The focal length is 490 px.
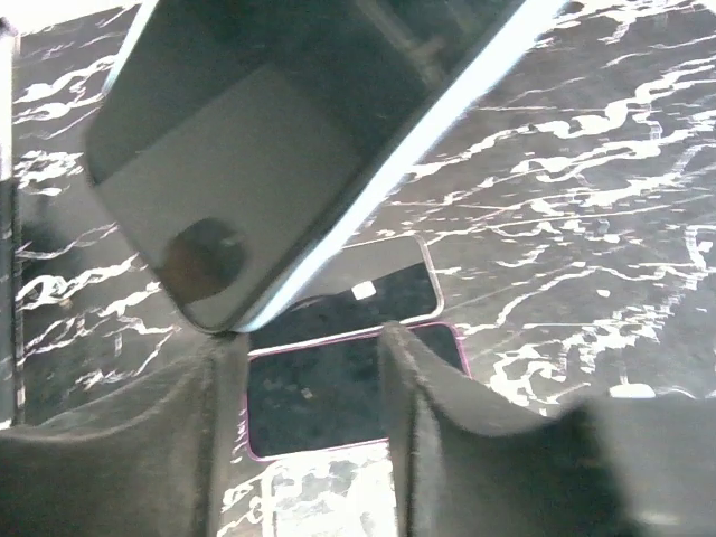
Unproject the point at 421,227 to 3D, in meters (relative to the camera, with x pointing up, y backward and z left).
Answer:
(0.032, -0.384, -0.049)

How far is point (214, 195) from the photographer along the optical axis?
111 millimetres

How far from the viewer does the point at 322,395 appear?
0.313 m

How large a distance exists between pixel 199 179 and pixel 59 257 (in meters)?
0.345

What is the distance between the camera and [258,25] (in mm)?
103

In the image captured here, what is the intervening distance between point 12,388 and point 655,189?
50.8 cm

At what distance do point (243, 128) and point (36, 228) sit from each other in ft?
1.277

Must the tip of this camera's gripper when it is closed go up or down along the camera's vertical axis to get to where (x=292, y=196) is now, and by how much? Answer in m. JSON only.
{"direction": "up", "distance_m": 0.035}

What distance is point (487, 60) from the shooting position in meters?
0.087

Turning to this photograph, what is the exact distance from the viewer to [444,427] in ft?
0.228

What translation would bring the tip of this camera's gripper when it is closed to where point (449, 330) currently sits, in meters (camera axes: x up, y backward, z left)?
(-0.023, -0.186, -0.076)

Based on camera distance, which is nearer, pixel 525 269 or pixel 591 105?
pixel 525 269

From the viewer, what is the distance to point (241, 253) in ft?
0.360

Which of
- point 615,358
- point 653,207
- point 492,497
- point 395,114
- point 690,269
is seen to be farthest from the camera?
point 653,207

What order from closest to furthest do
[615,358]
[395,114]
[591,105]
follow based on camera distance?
[395,114], [615,358], [591,105]

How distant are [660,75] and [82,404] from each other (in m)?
0.559

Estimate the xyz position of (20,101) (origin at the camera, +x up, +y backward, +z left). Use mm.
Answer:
(175, -490, 353)

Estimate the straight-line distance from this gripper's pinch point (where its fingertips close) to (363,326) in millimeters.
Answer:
192

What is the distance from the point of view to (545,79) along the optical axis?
46.2 centimetres

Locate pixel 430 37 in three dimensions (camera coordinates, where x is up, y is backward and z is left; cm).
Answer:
(4.2, -8.8, -1.3)

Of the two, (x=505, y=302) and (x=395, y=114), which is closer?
(x=395, y=114)

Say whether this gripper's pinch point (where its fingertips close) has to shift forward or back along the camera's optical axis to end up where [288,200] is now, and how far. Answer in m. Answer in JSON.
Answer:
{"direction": "back", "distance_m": 0.045}

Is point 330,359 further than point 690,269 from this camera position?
No

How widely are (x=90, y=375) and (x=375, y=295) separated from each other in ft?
0.693

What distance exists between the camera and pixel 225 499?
0.289 m

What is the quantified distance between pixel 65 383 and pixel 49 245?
0.129 metres

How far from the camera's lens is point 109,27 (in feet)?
1.799
